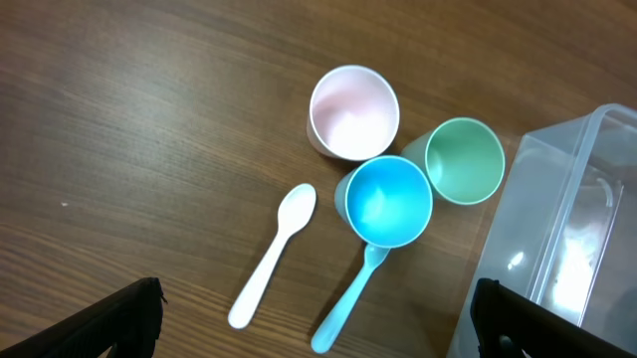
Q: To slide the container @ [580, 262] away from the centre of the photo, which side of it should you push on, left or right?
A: left
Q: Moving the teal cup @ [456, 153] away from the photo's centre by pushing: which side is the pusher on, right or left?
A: left
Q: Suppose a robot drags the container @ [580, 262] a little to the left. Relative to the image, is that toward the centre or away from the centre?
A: toward the centre
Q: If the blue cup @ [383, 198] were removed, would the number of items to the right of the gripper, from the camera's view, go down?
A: yes
